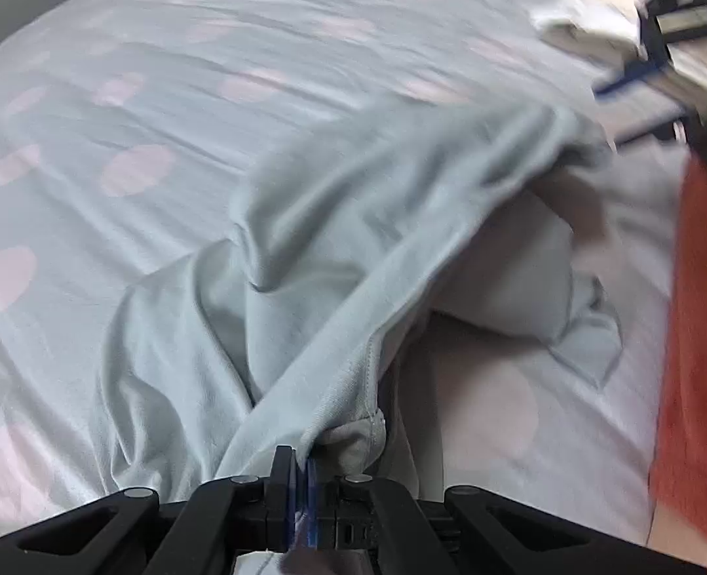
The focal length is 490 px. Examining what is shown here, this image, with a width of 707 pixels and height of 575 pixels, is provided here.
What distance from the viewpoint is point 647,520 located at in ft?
0.634

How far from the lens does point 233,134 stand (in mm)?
390

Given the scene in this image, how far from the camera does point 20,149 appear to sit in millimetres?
438

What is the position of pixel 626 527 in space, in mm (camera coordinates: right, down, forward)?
(137, 112, 193)

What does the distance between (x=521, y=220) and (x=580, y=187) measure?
0.418 feet

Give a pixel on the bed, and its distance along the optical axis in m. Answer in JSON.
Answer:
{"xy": [38, 120], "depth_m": 0.472}

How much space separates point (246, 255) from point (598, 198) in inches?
10.03

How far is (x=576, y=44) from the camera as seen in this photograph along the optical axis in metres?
0.442

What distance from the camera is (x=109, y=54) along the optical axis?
21.74 inches

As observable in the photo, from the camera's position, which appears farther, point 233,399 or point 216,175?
point 216,175

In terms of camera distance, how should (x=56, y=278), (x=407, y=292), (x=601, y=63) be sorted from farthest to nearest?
(x=601, y=63) → (x=56, y=278) → (x=407, y=292)

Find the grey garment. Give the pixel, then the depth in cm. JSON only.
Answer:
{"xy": [354, 244], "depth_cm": 22.4}

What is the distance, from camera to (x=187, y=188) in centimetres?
35.3

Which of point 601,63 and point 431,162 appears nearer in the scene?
point 431,162

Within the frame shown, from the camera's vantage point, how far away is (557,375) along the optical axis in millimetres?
245

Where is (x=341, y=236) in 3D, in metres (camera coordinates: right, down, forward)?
(-0.005, -0.023, 0.224)

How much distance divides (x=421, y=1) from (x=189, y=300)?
0.514 m

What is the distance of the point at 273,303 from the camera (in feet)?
0.689

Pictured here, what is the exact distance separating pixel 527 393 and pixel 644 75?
0.183m
